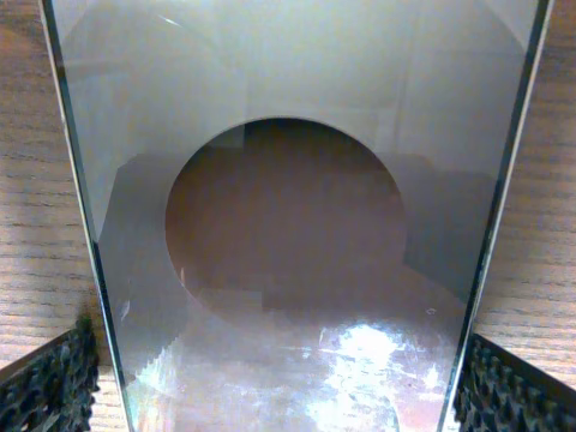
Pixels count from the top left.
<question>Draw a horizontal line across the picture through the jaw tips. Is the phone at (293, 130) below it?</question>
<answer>no</answer>
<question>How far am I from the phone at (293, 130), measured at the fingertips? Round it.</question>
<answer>6 centimetres</answer>
